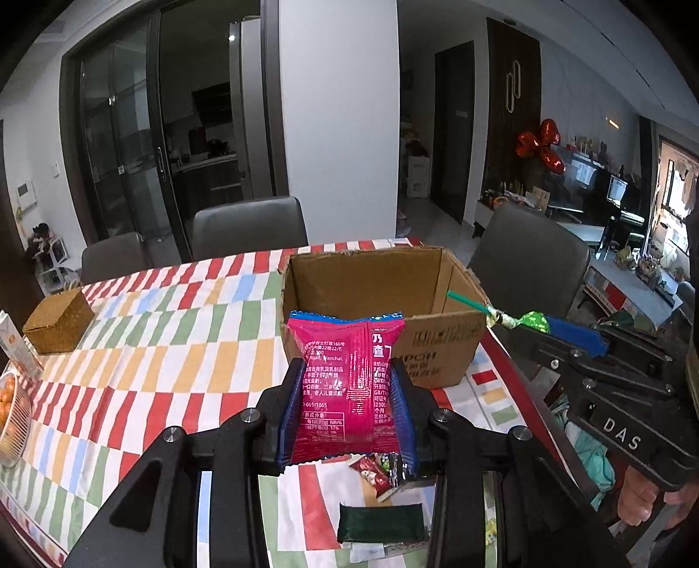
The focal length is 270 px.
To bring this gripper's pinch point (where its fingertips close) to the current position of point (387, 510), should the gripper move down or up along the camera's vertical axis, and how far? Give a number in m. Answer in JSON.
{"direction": "down", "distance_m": 0.193}

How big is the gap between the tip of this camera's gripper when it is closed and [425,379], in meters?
0.24

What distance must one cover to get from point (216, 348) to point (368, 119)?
1272mm

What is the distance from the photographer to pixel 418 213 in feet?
9.81

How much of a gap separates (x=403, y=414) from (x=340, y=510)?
0.23 m

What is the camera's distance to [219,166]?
281.3 cm

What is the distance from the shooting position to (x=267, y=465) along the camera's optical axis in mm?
64

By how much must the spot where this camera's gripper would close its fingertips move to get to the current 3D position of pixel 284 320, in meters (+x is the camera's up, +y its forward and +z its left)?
(0.012, 0.131, 0.061)

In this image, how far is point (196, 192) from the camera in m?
2.95

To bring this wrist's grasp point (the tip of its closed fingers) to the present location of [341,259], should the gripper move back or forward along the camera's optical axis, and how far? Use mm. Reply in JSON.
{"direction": "forward", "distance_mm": 243}

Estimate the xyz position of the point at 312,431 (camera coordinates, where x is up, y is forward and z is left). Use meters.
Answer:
(-0.056, 0.101, 0.014)

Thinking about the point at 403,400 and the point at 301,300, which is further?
the point at 301,300

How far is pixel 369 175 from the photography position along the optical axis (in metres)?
1.34

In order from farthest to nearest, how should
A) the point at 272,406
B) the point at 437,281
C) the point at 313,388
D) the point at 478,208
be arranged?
the point at 478,208, the point at 437,281, the point at 313,388, the point at 272,406

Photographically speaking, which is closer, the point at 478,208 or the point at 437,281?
the point at 437,281

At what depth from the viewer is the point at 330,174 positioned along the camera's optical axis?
1.31m

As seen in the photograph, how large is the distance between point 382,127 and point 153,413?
1.45 m

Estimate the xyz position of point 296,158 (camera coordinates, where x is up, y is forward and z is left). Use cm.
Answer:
(71.0, 123.0, 25.5)

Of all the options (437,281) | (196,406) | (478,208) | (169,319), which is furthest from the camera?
(478,208)

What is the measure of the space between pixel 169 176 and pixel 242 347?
1424 mm

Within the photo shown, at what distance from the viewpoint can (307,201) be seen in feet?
4.55

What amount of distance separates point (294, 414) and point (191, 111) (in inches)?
155.23

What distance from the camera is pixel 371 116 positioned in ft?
3.73

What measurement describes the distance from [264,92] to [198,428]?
1.42 meters

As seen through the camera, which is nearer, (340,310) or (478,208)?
(340,310)

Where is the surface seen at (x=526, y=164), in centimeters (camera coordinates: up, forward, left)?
(130.1, 196.6, -177.6)

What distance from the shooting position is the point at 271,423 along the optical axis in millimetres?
76
